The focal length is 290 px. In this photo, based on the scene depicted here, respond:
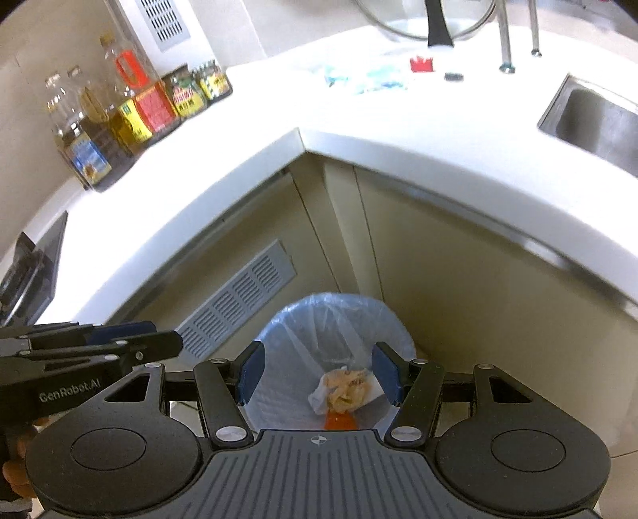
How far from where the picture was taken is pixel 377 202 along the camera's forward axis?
1.162ft

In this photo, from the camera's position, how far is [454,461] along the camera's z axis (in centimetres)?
4.6

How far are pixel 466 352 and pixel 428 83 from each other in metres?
0.399

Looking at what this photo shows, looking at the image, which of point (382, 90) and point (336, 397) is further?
point (336, 397)

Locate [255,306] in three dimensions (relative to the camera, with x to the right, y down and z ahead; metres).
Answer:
(-0.092, 0.044, 0.449)

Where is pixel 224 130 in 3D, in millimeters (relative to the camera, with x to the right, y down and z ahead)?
(-140, -225, 403)

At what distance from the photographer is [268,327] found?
0.453 metres

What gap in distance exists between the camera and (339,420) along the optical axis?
47.5 cm

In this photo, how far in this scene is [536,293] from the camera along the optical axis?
22.4 cm

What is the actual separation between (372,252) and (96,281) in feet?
1.271

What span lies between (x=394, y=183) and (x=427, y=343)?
335 mm

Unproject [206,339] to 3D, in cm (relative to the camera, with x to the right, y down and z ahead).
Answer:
(-16.1, 9.1, 41.2)

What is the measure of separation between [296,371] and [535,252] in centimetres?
41.3

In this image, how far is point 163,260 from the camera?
291mm

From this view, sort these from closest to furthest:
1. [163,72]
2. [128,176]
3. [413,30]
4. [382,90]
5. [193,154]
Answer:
[382,90] → [193,154] → [128,176] → [163,72] → [413,30]

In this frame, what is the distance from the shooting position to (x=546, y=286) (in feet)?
0.681

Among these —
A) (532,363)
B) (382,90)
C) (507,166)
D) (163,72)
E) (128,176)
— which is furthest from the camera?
(163,72)

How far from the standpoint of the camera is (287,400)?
0.465m

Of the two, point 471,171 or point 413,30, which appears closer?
point 471,171

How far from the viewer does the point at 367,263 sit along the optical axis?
0.507 m

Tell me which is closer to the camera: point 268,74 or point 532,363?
point 532,363

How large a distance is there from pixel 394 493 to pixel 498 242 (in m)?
0.255

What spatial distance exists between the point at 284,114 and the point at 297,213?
14.3cm
